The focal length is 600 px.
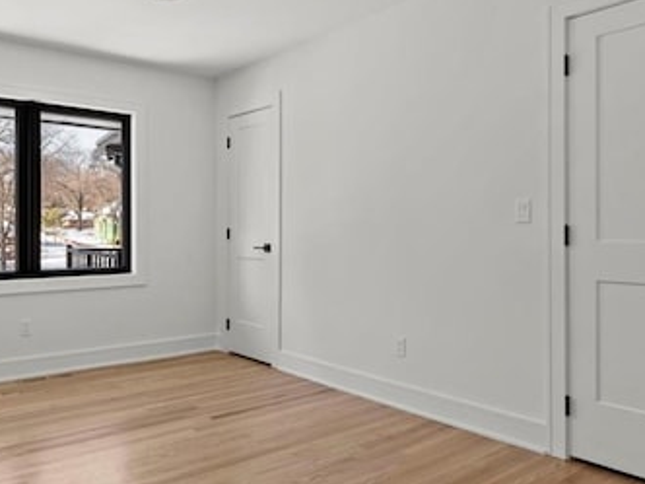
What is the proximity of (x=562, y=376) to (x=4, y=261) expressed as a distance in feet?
12.5

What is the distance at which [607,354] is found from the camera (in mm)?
2950

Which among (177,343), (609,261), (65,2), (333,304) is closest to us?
(609,261)

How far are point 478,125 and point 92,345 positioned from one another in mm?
3325

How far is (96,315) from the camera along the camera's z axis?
4669 mm

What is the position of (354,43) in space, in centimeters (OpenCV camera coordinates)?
(20, -134, 406)

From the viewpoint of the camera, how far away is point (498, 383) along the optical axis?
131 inches

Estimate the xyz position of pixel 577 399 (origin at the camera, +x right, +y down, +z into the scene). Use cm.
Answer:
(120, 75, 304)

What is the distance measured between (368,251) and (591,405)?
1570 mm

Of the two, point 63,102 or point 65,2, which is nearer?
point 65,2

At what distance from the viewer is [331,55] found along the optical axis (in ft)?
13.9

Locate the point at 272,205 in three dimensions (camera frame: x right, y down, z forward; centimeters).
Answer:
(-42, -30, 479)

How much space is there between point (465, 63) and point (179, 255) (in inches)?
116

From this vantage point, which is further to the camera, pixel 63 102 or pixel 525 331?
pixel 63 102

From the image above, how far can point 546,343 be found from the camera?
3125mm

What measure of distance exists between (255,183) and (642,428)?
10.5 ft

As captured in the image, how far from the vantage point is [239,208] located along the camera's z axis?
519 centimetres

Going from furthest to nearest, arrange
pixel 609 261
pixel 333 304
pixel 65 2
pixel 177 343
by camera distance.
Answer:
pixel 177 343 > pixel 333 304 > pixel 65 2 > pixel 609 261

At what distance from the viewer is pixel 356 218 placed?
4.09 m

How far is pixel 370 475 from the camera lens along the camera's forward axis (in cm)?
276

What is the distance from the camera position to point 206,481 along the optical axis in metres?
2.61

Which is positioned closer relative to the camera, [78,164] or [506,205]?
[506,205]

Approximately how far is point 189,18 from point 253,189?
159 cm
